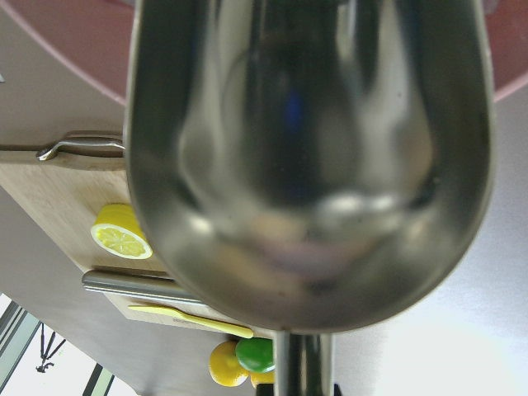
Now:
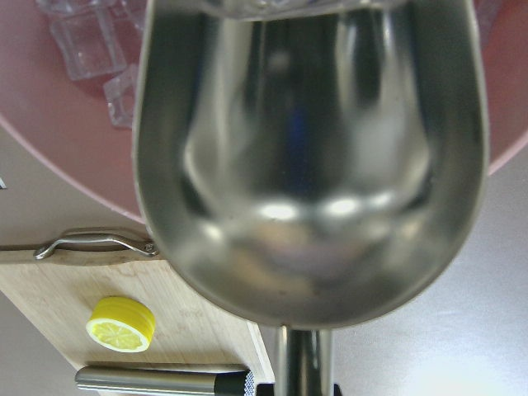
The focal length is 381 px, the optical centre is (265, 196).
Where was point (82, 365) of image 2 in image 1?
[88, 268]
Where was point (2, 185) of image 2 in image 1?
[1, 78]
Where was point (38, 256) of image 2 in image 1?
[40, 158]
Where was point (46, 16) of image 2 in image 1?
out of view
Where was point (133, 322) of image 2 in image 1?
[136, 230]
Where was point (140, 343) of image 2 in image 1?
[143, 251]
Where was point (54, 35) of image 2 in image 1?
out of view
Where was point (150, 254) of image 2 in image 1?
hidden
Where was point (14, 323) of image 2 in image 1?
[22, 225]
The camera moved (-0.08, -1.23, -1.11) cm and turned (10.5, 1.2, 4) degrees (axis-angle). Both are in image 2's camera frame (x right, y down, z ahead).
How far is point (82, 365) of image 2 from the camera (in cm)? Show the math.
Match in image 1: (88, 268)
Lens distortion: small
Corrected for the turn = (88, 268) rotated by (-10.5, -1.2, -4) degrees = (76, 359)
Parallax in x = 76 - 82 = -6 px, too small to triangulate
Estimated depth ~ 44.6 cm
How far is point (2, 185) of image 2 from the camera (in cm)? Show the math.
Match in image 1: (1, 78)
Lens distortion: small
Corrected for the turn = (1, 78) rotated by (-10.5, -1.2, -4) degrees = (-7, 168)
Parallax in y = 168 - 185 = -17 px
Pixels from centre = 168 - 196 = -28 px
Depth = (focal length * move down - pixels from centre * move ahead) / parallax = (381 * (-1.23) - (-28) * (-1.11)) / (-17) = (-468.63 - 31.08) / (-17) = -499.71 / (-17) = 29.4 cm
